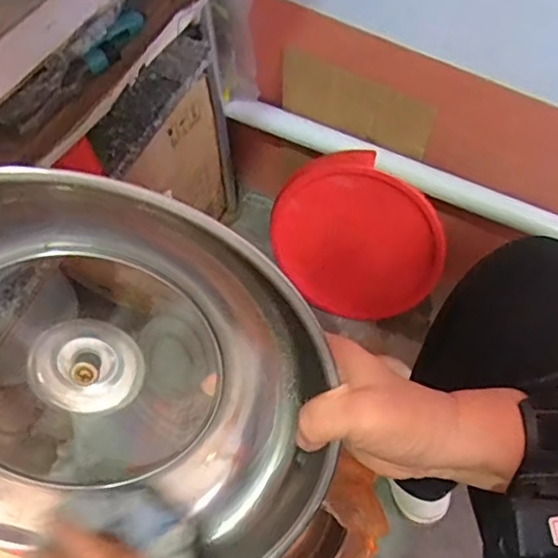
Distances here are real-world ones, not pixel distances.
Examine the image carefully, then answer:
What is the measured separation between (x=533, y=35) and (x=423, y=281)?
0.33 m

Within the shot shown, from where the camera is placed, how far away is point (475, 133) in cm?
68.6

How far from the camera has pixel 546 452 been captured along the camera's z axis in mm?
291

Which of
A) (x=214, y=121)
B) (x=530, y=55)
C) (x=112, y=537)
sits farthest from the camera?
(x=214, y=121)

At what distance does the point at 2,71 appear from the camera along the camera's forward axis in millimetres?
437

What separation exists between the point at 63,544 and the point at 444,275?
62.4 cm

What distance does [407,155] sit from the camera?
2.507 ft

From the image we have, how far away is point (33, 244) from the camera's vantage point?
318 mm

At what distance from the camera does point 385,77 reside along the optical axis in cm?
70.5

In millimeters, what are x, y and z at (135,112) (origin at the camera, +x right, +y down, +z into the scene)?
(-147, -168, 663)

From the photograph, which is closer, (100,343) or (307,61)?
(100,343)

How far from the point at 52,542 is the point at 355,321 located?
1.910ft

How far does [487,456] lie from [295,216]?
0.56 meters

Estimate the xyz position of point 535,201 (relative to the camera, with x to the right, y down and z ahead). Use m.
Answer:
(0.306, -0.090, 0.711)

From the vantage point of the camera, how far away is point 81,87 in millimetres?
529

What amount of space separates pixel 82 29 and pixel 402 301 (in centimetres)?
53.8

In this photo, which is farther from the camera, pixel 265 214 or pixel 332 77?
pixel 265 214

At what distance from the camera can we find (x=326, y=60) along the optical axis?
0.73m

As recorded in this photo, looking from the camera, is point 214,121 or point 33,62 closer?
point 33,62

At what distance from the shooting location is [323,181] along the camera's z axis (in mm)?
786

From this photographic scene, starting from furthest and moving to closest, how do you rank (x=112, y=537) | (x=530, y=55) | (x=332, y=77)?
1. (x=332, y=77)
2. (x=530, y=55)
3. (x=112, y=537)

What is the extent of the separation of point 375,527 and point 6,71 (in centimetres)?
46.4

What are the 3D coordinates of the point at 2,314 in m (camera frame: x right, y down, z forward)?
(-0.244, 0.035, 0.543)
